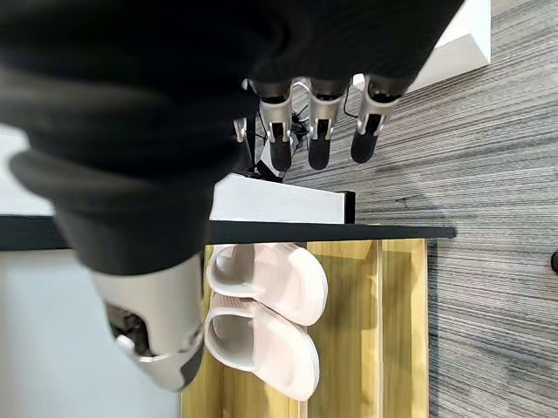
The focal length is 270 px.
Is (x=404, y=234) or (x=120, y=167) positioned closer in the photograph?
(x=120, y=167)

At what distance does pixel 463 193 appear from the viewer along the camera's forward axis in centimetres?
57.5

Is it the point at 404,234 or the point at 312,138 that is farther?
the point at 404,234

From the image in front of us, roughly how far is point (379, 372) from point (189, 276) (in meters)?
0.498

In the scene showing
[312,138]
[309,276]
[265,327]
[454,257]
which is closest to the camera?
[312,138]

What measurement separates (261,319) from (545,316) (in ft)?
1.662

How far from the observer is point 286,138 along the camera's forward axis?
163mm

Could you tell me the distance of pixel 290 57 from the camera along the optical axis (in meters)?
0.063

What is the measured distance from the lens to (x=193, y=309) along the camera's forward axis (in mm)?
68

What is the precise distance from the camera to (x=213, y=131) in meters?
0.053

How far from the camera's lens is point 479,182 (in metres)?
0.552

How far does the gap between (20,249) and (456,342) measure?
2.388ft

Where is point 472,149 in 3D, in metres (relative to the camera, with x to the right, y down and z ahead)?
(0.424, -0.149, 0.563)

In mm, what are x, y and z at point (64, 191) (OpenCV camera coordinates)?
(-33, -5, 44)

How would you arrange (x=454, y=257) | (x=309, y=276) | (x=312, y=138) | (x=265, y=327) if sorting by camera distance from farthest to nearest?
(x=454, y=257) > (x=265, y=327) > (x=309, y=276) > (x=312, y=138)

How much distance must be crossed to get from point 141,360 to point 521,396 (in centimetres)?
70.9

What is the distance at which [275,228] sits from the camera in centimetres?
30.1

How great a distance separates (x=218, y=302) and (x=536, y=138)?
624 millimetres

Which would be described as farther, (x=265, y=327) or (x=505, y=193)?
(x=505, y=193)

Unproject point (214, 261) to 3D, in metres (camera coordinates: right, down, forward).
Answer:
(-0.073, 0.056, 0.380)

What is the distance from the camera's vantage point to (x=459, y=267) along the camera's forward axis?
0.576 metres

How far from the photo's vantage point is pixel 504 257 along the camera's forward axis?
518mm

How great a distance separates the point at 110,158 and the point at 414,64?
74mm
